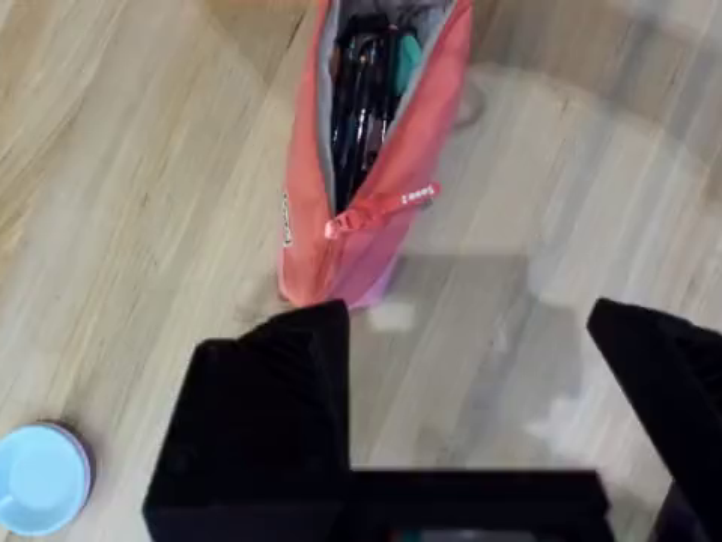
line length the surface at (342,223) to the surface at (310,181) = 44 millimeters
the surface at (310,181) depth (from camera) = 350 millimeters
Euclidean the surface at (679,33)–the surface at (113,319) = 472 millimeters
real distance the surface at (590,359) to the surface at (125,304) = 348 millimeters
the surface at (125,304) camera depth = 418 millimeters
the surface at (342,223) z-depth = 324 millimeters
